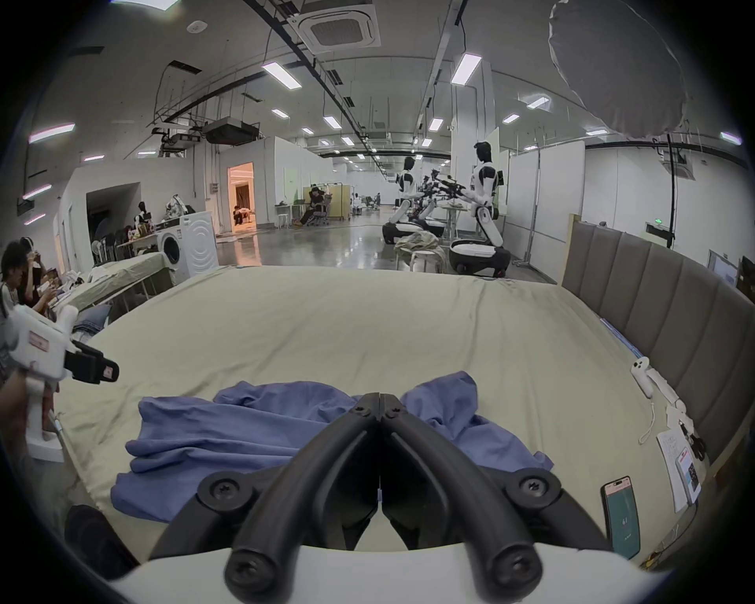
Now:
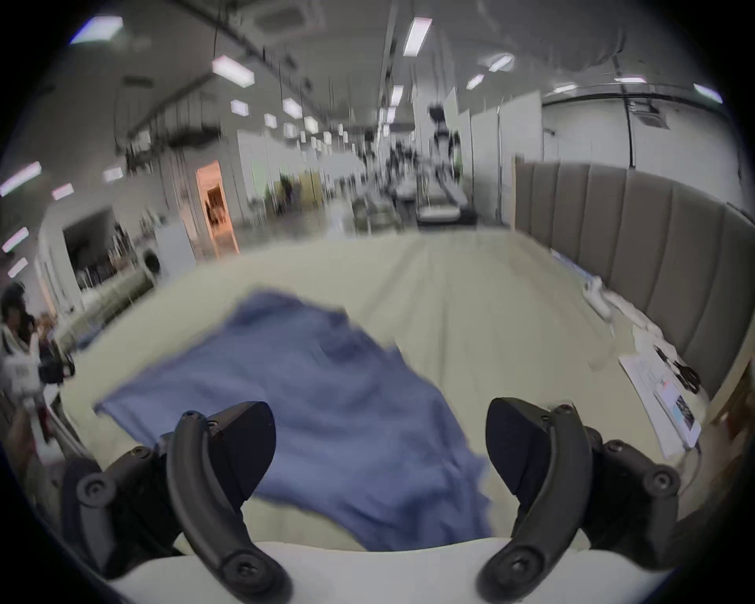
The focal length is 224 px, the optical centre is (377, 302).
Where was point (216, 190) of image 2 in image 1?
[244, 186]
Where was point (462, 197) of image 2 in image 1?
[498, 237]
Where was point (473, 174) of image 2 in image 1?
[506, 212]
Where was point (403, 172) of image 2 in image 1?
[435, 202]
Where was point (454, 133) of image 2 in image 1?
[498, 174]
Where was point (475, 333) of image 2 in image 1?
[561, 415]
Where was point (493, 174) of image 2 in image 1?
[527, 215]
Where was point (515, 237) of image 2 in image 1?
[566, 297]
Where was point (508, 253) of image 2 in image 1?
[565, 317]
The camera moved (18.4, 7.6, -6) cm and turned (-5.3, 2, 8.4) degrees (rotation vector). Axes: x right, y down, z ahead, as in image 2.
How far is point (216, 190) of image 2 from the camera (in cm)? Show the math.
Match in image 1: (244, 186)
Lens distortion: too large to triangulate
Depth ≈ 555.4 cm
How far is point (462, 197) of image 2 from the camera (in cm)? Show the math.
Match in image 1: (498, 237)
Lens distortion: too large to triangulate
Depth ≈ 228.4 cm
